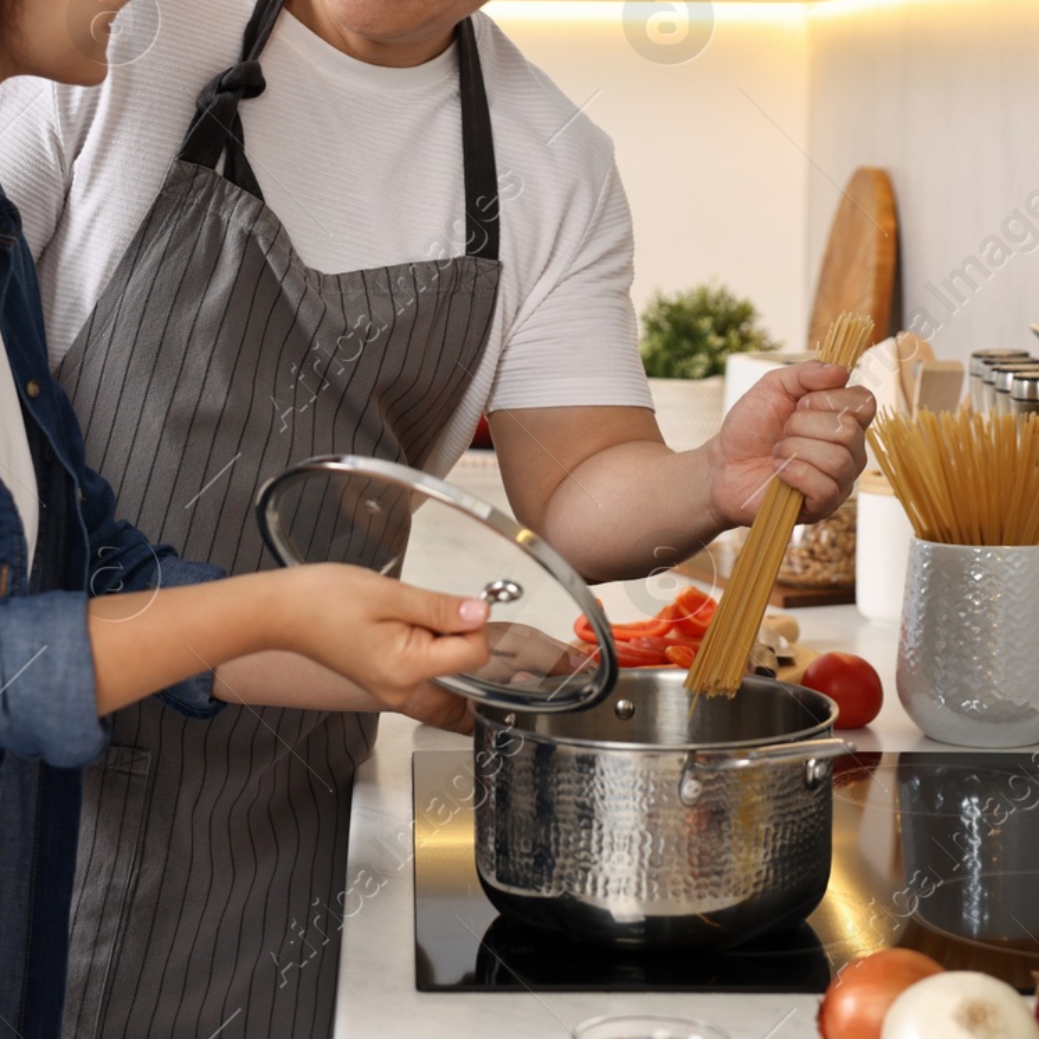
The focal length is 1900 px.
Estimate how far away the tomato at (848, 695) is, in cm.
138.5
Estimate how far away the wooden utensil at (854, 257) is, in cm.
236.9
